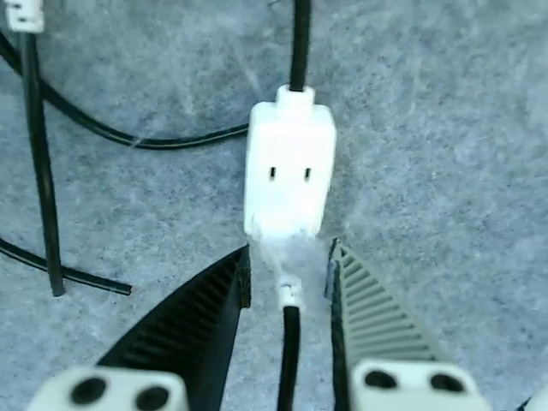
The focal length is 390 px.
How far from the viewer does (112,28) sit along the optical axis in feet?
0.419

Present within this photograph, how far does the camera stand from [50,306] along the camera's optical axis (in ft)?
0.636

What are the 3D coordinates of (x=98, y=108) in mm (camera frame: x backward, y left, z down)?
(-143, 65, -35)

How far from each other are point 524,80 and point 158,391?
0.487 ft

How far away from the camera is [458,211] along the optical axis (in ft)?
0.541

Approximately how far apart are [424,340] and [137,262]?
0.134m

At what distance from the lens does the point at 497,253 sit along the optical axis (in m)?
0.176

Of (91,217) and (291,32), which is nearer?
(291,32)

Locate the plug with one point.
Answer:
(291,296)

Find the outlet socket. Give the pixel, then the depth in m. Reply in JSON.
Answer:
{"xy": [290, 181], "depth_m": 0.139}

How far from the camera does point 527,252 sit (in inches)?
6.90

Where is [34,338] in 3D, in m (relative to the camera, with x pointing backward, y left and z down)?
(-0.208, 0.128, 0.072)

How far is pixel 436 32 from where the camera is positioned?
0.419ft

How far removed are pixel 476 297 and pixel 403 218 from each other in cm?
6.2

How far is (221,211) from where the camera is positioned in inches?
6.54

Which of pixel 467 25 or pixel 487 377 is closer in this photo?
pixel 467 25

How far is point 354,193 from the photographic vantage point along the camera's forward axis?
0.163m

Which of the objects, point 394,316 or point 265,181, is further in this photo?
point 265,181

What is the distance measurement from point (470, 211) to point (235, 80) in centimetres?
11.1
